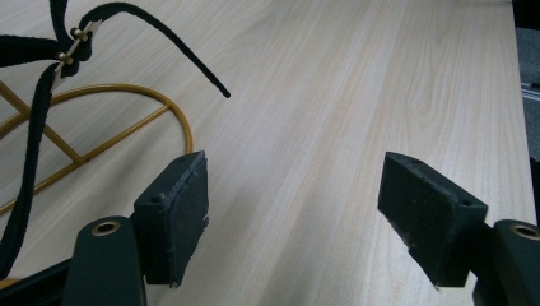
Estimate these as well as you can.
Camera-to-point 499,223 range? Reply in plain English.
Close to 2.6in.
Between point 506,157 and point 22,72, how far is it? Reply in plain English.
It's about 16.1in.
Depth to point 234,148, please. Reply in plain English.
7.9in from the camera.
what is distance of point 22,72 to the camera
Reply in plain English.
Estimated at 10.1in.
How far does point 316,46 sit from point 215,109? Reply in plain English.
About 4.8in, straight-line.
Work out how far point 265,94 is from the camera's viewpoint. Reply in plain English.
That's 9.1in.
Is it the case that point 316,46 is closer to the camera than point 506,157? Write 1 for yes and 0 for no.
0
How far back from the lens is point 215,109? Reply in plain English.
8.8in, roughly.
